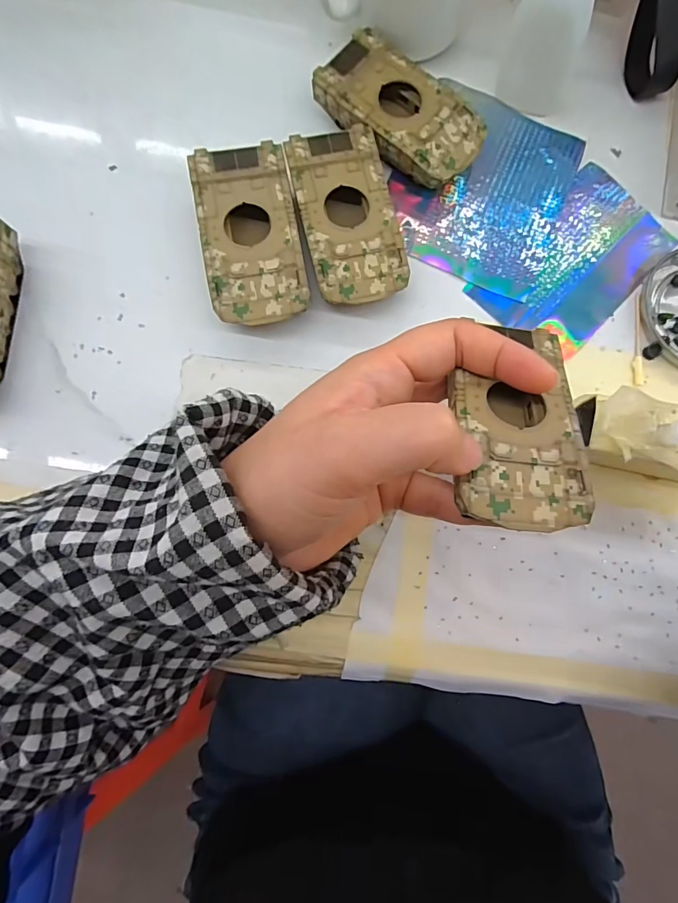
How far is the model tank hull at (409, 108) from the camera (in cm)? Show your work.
Endpoints: (329, 61), (471, 164)
Physical size ≈ 10.4 cm
Apparent size = sqrt((471 - 329)^2 + (164 - 61)^2) = 175 px
Focal length ≈ 440 px
Depth = focal length * physical size / apparent size = 440 * 10.4 / 175 = 26.1 cm
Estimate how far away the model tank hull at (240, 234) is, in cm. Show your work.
Endpoints: (233, 148), (265, 325)
Physical size ≈ 9.8 cm
Apparent size = sqrt((265 - 233)^2 + (325 - 148)^2) = 180 px
Depth = focal length * physical size / apparent size = 440 * 9.8 / 180 = 24.0 cm
